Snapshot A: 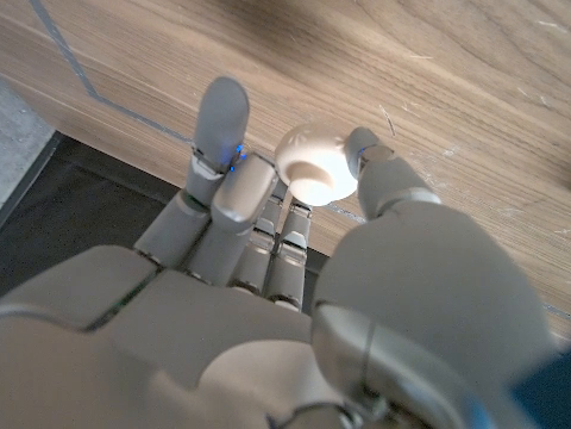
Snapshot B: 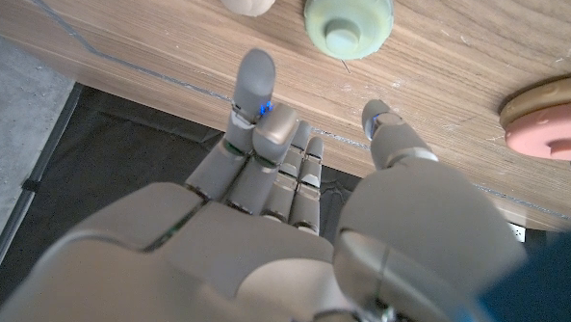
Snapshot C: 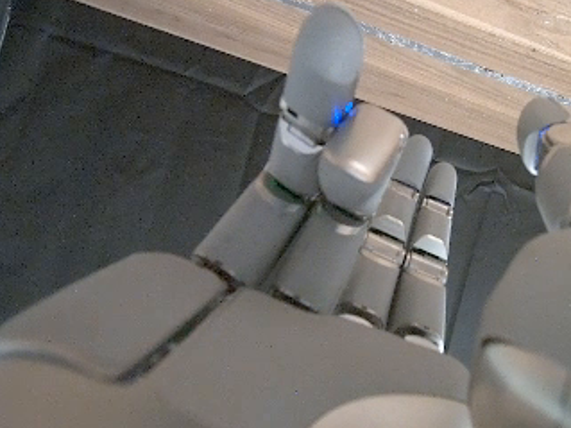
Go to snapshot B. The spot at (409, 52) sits eighteen centimetres from the camera.
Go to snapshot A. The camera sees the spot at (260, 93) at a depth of twenty-seven centimetres.
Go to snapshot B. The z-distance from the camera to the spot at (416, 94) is twenty-three centimetres.
